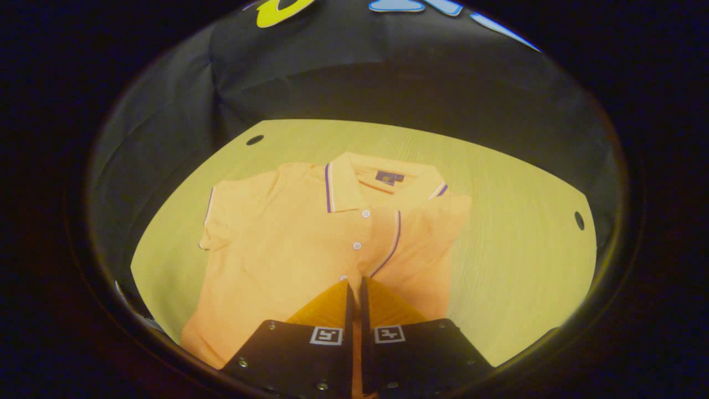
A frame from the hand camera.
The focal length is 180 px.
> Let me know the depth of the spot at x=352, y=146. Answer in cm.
32.7
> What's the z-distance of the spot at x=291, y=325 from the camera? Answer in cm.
6.4
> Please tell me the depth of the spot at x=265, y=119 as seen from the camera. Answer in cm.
52.7
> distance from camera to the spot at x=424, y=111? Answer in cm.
31.5
